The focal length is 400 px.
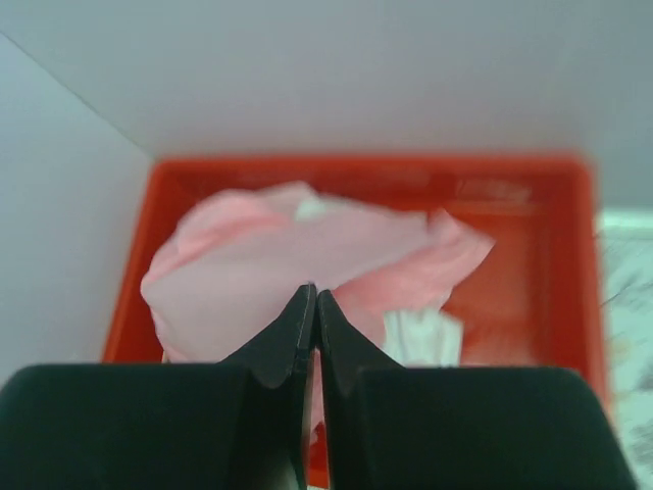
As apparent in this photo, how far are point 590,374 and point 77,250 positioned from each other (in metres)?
0.434

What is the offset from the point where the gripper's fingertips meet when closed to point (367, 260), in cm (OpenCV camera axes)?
(4.7, -0.7, 22.5)

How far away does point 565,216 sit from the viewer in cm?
34.6

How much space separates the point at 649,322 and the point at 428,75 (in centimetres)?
30.2

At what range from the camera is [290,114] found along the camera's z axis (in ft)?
1.097

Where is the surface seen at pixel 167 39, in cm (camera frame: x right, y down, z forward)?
(-10.1, -14.0, 26.5)

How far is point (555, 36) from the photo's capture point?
223mm

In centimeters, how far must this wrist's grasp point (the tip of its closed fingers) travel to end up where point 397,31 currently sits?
17.6

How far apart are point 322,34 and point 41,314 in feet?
1.020

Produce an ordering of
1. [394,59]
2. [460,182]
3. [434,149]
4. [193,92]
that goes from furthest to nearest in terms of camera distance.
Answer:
[460,182]
[434,149]
[193,92]
[394,59]

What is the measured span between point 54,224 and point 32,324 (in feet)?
0.276

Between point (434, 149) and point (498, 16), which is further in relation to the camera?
point (434, 149)

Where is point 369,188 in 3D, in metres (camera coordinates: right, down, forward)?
(0.053, -0.063, 0.417)

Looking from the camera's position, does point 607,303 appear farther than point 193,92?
Yes

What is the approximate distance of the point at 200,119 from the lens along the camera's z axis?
36.1 centimetres

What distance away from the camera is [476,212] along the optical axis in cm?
41.1

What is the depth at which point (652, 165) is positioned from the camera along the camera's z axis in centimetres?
32.4

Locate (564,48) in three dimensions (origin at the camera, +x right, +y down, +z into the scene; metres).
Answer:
(0.143, -0.116, 0.230)

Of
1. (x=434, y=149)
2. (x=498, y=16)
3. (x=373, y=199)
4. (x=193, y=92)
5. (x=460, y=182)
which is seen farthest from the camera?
(x=373, y=199)

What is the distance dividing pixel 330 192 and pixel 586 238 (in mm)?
240

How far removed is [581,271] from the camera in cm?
31.6

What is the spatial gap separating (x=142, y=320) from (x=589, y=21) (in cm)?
43.6

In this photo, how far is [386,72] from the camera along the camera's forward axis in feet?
0.886

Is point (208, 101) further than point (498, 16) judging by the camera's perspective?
Yes

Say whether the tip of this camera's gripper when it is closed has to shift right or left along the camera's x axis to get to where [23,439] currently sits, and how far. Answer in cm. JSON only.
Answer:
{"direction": "left", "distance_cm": 2.1}

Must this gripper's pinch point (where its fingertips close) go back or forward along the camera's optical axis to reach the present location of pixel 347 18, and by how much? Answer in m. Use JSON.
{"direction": "forward", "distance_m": 0.081}

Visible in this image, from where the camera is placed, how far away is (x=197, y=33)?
0.257 meters
